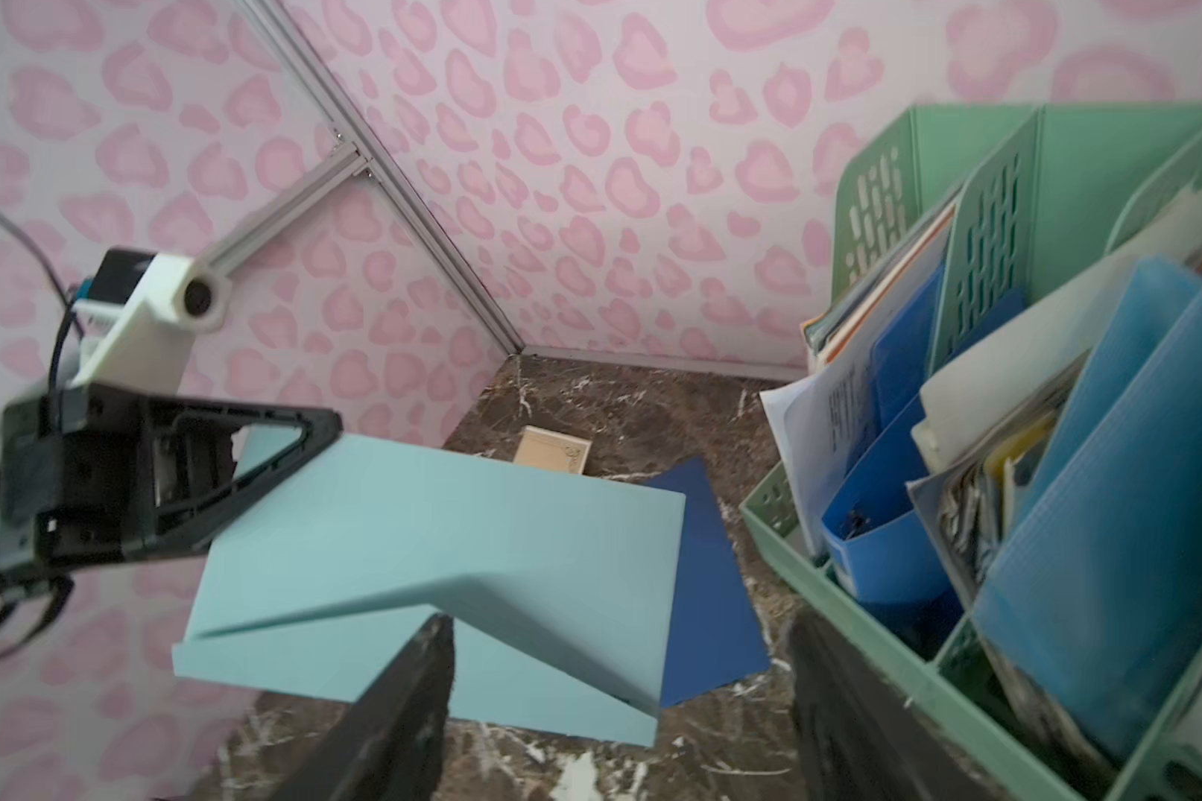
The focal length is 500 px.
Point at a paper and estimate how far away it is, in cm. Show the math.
Pixel: (538, 553)
Edge pixels: (213, 547), (670, 616)
Size in the image = √((670 − 213)² + (616 − 547)²) = 462 px
Actual size ≈ 20.9 cm
Depth = focal length × actual size / size in the image = 500 × 20.9 / 462 = 22.6 cm
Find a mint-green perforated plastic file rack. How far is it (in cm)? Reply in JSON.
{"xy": [1114, 156], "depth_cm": 29.2}
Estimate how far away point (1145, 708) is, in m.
0.275
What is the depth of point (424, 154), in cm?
70.9
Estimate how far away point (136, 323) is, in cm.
23.8
